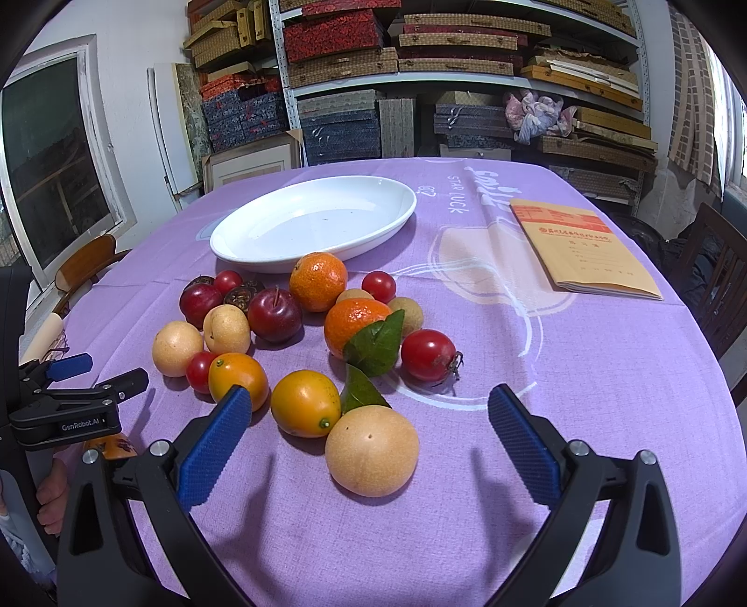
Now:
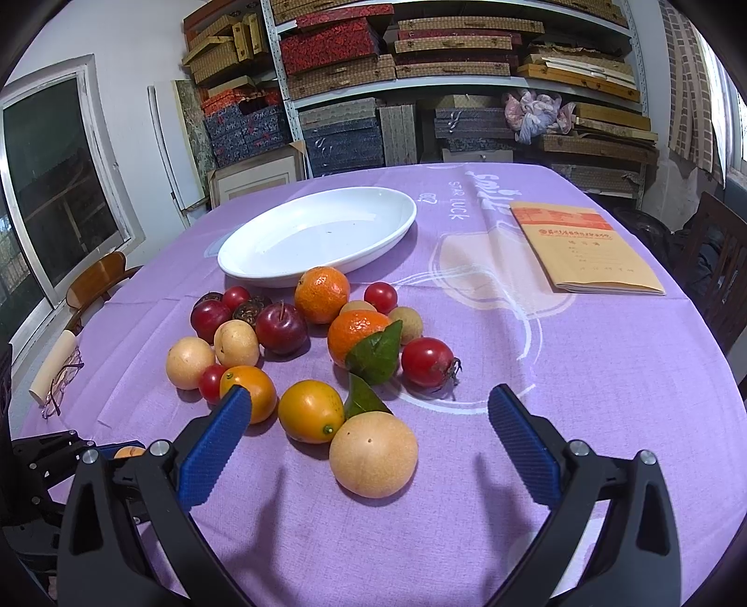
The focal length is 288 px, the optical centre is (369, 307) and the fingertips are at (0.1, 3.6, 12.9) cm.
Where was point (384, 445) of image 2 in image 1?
[386, 441]
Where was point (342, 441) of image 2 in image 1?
[340, 437]
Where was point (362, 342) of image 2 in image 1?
[362, 331]
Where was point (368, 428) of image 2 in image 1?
[369, 422]
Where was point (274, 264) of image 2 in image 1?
[268, 249]
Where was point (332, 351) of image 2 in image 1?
[329, 340]
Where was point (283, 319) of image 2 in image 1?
[277, 305]
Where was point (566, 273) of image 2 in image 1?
[567, 272]
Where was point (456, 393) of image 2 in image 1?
[457, 388]
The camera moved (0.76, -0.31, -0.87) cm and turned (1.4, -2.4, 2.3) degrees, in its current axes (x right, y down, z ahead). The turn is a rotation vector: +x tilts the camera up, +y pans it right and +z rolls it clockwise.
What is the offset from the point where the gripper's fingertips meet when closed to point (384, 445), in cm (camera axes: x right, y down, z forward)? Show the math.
Same point in image 1: (386, 441)
Lens distortion: small
With the camera's turn undone = (386, 441) rotated by (-1.4, 2.4, -2.3) degrees = (404, 449)
Shift in x = 404 - 384 = 20 px
Pixels from centre = 404 - 369 = 35 px
Depth = (focal length * move right - pixels from centre * move ahead) / shift = (288 * 0.76 - 35 * (-0.87)) / 20 = (218.88 - (-30.45)) / 20 = 249.33 / 20 = 12.5 cm
Right of the camera ~ 0.7 cm
Down from the camera ~ 6.6 cm
From the fingertips = (right, down, depth) - fingertips = (0.7, 6.6, 12.5) - (0.1, 3.6, 12.9) = (0.6, 3.0, -0.4) cm
Is that point where the fingertips would close? no
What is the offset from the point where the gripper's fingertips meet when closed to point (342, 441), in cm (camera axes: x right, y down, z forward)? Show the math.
Same point in image 1: (340, 437)
Lens distortion: too large to triangulate
Depth by eye ~ 12.8 cm
Right of the camera ~ -1.3 cm
Down from the camera ~ 6.5 cm
From the fingertips = (right, down, depth) - fingertips = (-1.3, 6.5, 12.8) - (0.1, 3.6, 12.9) = (-1.4, 2.9, -0.1) cm
Is that point where the fingertips would close? no
